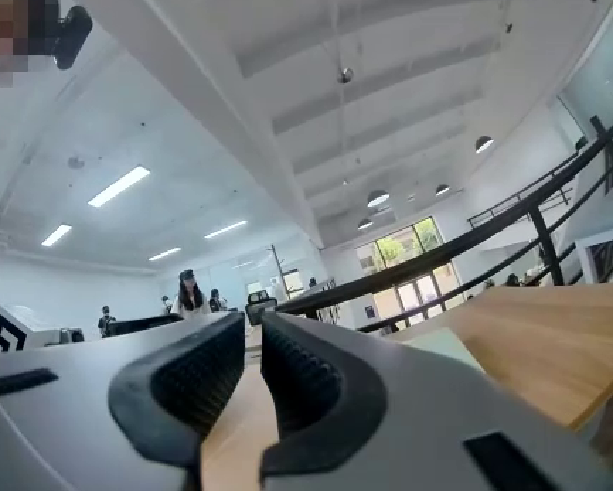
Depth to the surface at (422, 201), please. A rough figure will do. 771 cm
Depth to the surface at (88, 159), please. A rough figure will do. 213 cm
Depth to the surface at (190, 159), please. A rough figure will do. 336 cm
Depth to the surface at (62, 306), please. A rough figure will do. 337 cm
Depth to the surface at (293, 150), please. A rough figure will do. 445 cm
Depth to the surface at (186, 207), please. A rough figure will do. 494 cm
